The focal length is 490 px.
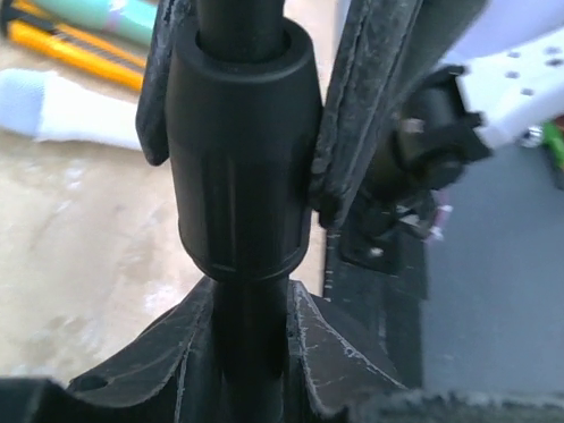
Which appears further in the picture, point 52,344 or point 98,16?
point 98,16

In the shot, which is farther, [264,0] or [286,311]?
[286,311]

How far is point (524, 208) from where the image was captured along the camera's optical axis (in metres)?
0.668

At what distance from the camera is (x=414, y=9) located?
0.085 m

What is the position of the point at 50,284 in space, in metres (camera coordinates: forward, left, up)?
(0.324, 0.155, -0.048)

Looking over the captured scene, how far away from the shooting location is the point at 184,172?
0.260 ft

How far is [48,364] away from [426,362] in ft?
1.085

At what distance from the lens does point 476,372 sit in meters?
0.498

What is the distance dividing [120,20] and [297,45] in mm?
379

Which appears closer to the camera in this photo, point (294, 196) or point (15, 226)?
point (294, 196)

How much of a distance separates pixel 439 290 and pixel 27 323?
38.8 cm

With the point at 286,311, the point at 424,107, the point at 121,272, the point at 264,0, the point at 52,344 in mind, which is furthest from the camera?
the point at 424,107

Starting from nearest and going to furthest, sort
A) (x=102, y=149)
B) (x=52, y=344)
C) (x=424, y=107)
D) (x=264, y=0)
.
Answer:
(x=264, y=0) < (x=52, y=344) < (x=102, y=149) < (x=424, y=107)

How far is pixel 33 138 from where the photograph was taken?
1.162 ft

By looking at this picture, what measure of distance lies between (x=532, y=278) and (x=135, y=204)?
0.500 metres

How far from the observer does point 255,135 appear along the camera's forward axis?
0.236 feet

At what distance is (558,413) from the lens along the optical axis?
0.033 metres

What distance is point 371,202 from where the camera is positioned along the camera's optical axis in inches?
19.23

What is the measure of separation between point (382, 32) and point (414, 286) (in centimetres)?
44.4

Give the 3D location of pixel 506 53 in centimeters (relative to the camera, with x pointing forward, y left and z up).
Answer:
(38.4, -17.8, 12.5)

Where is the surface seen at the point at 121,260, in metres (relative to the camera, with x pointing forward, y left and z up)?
(0.356, 0.117, -0.036)

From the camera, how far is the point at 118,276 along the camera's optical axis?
1.149ft

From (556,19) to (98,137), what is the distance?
65.3cm
